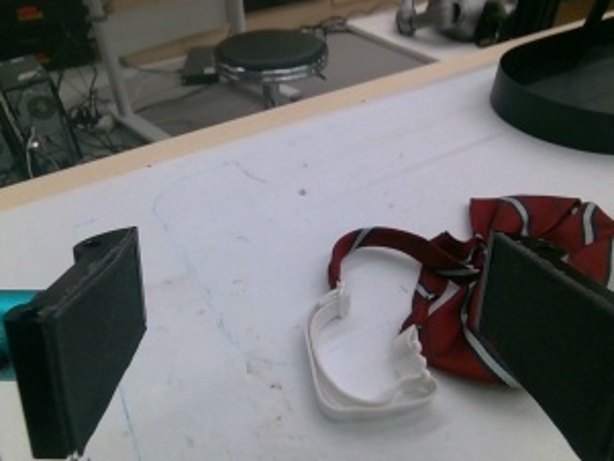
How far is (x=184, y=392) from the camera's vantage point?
186 millimetres

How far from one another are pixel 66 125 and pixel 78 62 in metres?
1.167

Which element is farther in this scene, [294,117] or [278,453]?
[294,117]

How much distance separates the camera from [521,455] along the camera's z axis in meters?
0.170

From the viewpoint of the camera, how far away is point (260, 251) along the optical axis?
25.4 centimetres

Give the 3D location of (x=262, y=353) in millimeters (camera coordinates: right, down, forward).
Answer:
(-21, 57, 202)

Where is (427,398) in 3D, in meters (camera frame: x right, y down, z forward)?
(0.046, 0.065, 0.176)

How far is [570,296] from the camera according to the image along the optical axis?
77 millimetres

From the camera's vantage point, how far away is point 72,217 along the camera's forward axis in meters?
0.279

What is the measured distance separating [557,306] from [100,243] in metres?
0.086

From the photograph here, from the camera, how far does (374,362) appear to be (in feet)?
0.653

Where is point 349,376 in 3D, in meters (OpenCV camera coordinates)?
(0.018, 0.063, 0.193)

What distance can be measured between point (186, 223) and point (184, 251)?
0.087ft

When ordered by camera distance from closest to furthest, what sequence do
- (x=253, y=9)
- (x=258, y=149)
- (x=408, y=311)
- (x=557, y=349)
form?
(x=557, y=349), (x=408, y=311), (x=258, y=149), (x=253, y=9)

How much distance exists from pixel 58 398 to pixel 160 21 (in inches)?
73.81

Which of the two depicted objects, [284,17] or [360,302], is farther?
[284,17]

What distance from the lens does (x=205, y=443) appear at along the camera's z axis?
17.0 centimetres

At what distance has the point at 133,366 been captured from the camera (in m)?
0.194

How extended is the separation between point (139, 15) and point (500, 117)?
63.32 inches

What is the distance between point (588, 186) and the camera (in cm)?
30.0

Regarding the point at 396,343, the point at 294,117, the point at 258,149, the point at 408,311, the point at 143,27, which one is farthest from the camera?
the point at 143,27

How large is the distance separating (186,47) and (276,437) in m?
2.515

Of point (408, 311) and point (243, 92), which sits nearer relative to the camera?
point (408, 311)
